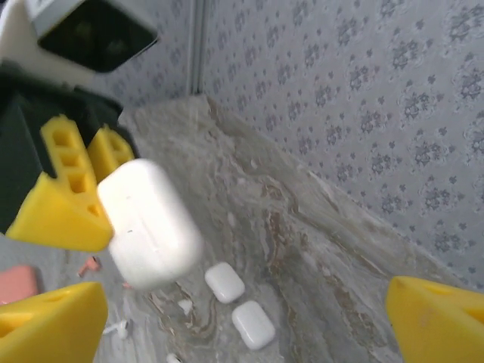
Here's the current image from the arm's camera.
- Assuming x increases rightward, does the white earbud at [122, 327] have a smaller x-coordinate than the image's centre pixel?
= yes
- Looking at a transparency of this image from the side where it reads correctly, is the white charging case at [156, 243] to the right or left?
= left
